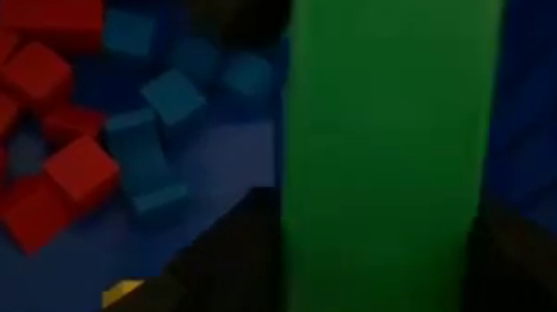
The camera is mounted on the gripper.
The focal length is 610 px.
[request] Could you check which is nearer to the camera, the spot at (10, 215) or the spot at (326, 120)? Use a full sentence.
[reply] The spot at (10, 215) and the spot at (326, 120) differ in depth, and the closer of them is the spot at (326, 120).
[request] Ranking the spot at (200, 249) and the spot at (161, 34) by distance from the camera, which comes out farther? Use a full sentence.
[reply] Of the spot at (200, 249) and the spot at (161, 34), the one farther from the camera is the spot at (161, 34).
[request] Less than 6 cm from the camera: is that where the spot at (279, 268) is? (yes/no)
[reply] No.
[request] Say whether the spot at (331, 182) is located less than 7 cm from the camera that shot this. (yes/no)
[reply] No.
